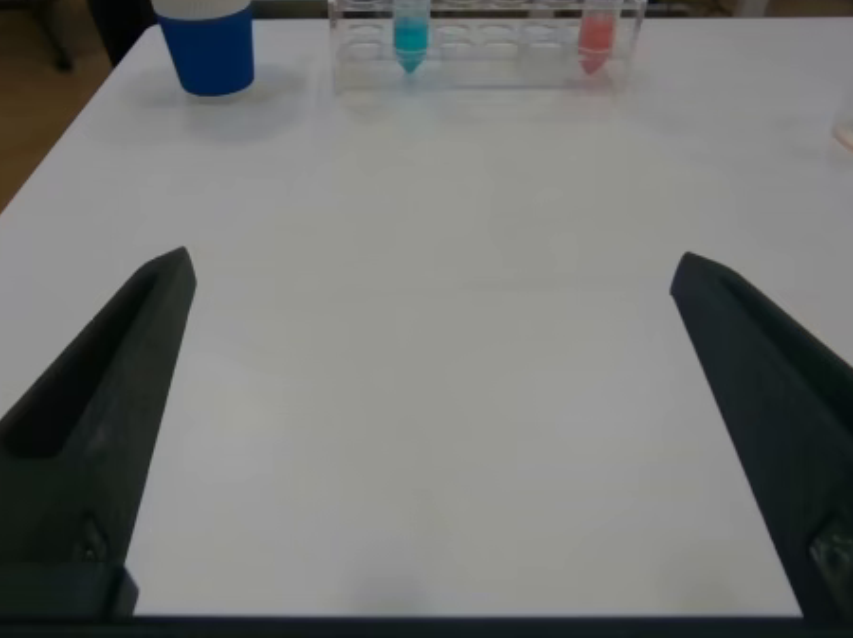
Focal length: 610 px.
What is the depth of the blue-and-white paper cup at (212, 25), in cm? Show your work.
Actual size ~ 6.4 cm
Endpoints: (162, 28), (251, 24)
Size in pixels = sqrt((251 - 162)**2 + (28 - 24)**2) = 89 px
Distance = focal length * actual size / size in pixels = 610 * 6.4 / 89 = 43.9 cm
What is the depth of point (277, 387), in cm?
28.3
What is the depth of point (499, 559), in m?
0.226
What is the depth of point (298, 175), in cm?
41.1
